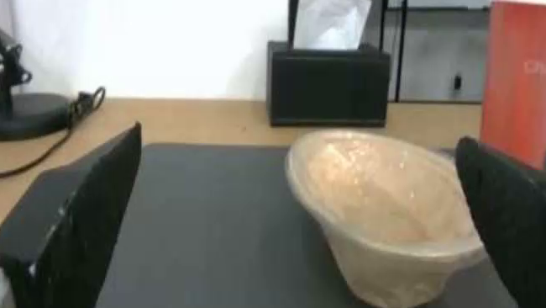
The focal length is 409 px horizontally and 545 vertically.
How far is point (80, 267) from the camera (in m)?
0.095
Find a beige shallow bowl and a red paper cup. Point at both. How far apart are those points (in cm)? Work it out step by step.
Beige shallow bowl: pixel (389, 218), depth ≈ 37.9 cm
Red paper cup: pixel (532, 66), depth ≈ 37.7 cm
Gap in the image plane ≈ 17.1 cm
Depth gap = 37.9 − 37.7 = 0.2 cm
Straight-line distance = √(gap in the image plane² + depth gap²) = √(17.1² + 0.2²) = 17.1 cm
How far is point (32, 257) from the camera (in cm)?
7.8
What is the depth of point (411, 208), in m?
0.370
